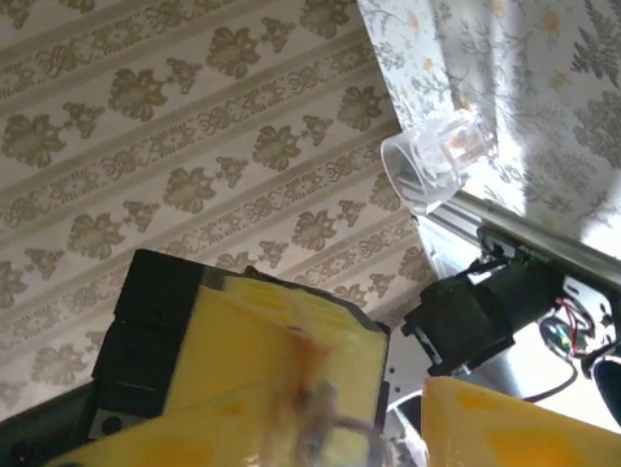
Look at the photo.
What distance separates pixel (x=273, y=173) from pixel (x=170, y=9)? (Unit: centimeters)
25.0 cm
camera to pixel (x=273, y=173) distance pls
(Unit: centimeters)
73.4 cm
Compared with pixel (x=563, y=122), is pixel (x=57, y=142) closer to the camera? True or false?
false
Estimate the true distance between pixel (x=563, y=122) and pixel (x=57, y=142). (Unit: centimeters)
57.6 cm
From the camera, how far is pixel (x=421, y=203)? (Unit: centimeters)
48.9 cm
